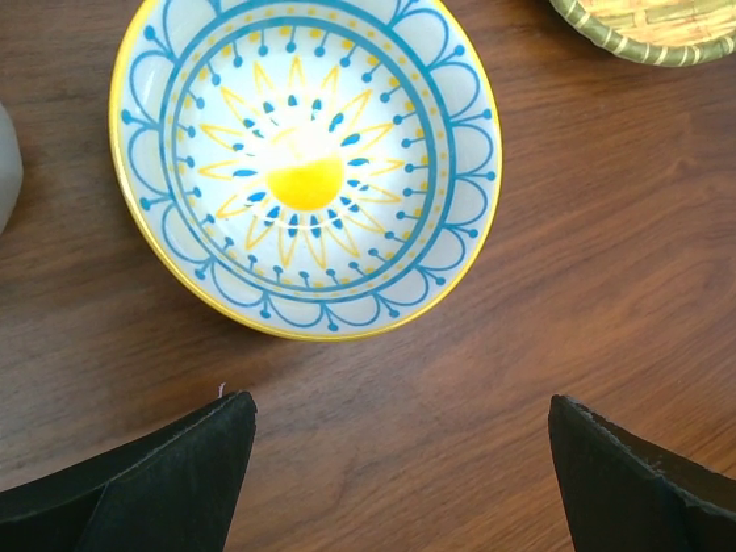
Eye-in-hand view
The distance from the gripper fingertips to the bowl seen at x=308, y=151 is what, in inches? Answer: 4.2 in.
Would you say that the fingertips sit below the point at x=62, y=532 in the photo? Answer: No.
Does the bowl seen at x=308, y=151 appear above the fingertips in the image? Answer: Yes.
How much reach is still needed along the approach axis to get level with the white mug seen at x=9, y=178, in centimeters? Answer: 3.8 cm.
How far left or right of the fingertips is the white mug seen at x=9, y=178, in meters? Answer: Left: 0.103 m.
